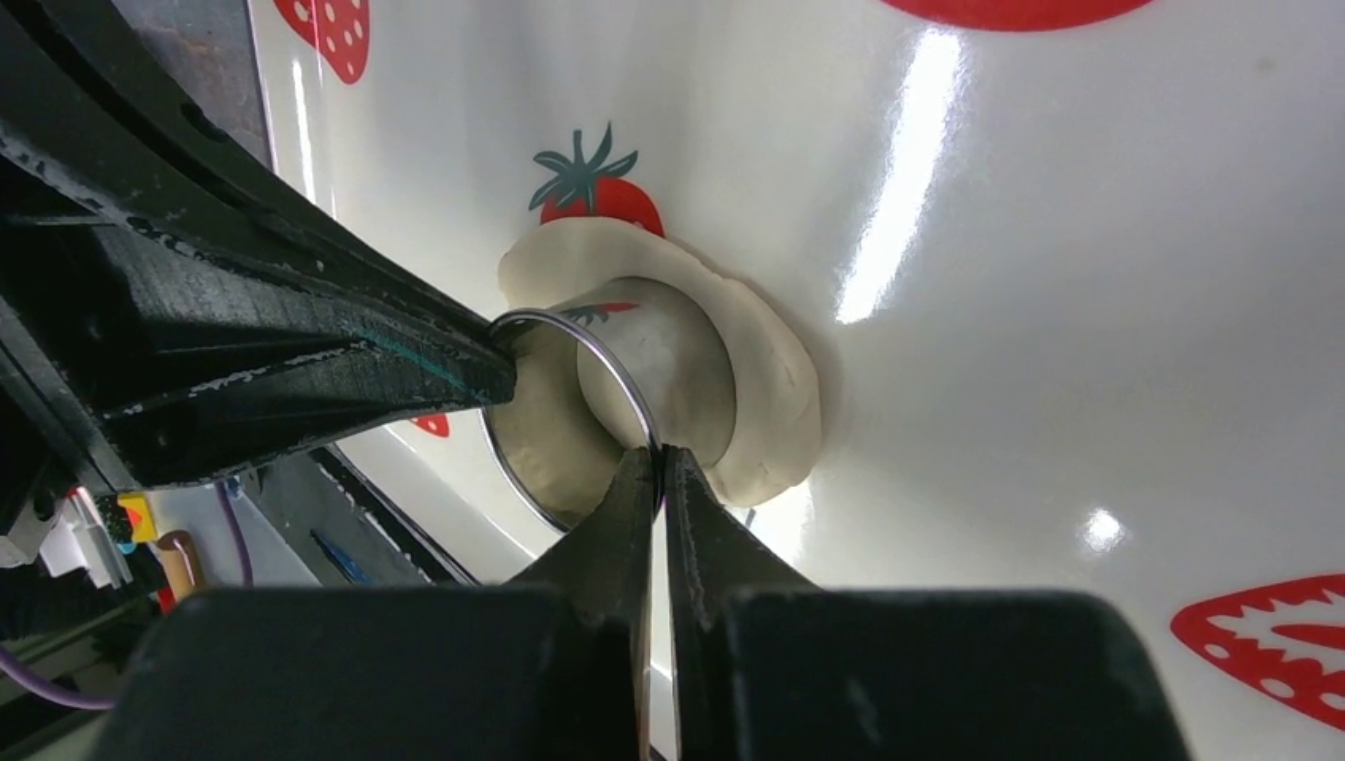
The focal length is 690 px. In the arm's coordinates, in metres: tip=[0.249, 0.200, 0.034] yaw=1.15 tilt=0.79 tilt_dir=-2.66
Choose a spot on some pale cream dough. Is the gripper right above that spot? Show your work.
Pale cream dough: at (581, 252)
Where the gripper would land: (714, 428)
Gap right in the image: about -0.050 m
Gap up in the image: about 0.033 m
Image right, in the arm's axes = (cos(yaw), sin(yaw)) = (cos(1.15), sin(1.15)) = (0.408, 0.913)
Image up, in the arm's axes = (-sin(yaw), cos(yaw)) = (-0.913, 0.408)
Move = gap right * image right + gap up * image up = -0.050 * (0.408, 0.913) + 0.033 * (-0.913, 0.408) = (-0.051, -0.032) m
Goal = tip + move = (0.249, 0.200) + (-0.051, -0.032) = (0.198, 0.168) m
Length of the move = sqrt((-0.051)^2 + (-0.032)^2) = 0.060 m
Lined up (within 0.02 m)? 0.060 >= 0.02, so no
